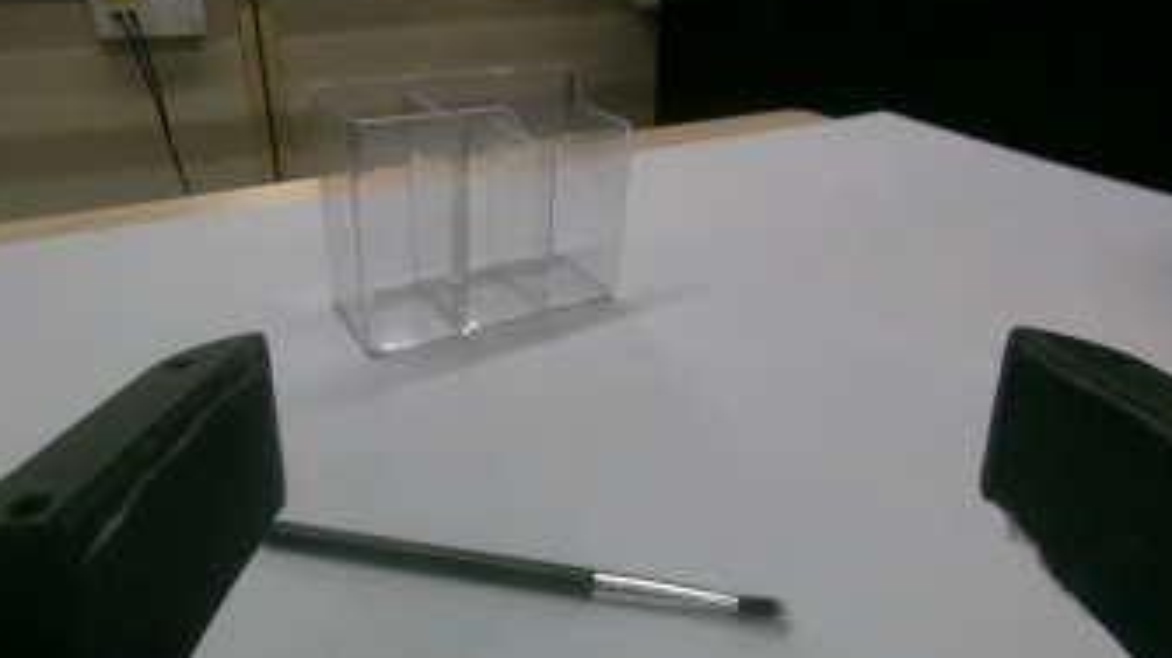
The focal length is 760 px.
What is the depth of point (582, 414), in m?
0.295
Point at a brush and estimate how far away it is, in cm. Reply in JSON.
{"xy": [523, 568], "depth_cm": 22.4}
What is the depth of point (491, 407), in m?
0.295
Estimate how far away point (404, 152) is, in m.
0.282
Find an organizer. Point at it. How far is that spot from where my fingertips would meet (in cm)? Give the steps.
Where the fingertips would meet: at (622, 361), depth ≈ 11.4 cm
Organizer: at (474, 204), depth ≈ 30.7 cm
Forward = object depth − fingertip depth = 30.7 − 11.4 = 19.3 cm
Right of the fingertips ≈ -4.4 cm
Down from the fingertips ≈ -5.1 cm
Distance = √(forward² + right² + down²) = √(19.3² + (-4.4)² + (-5.1)²) = 20.4 cm
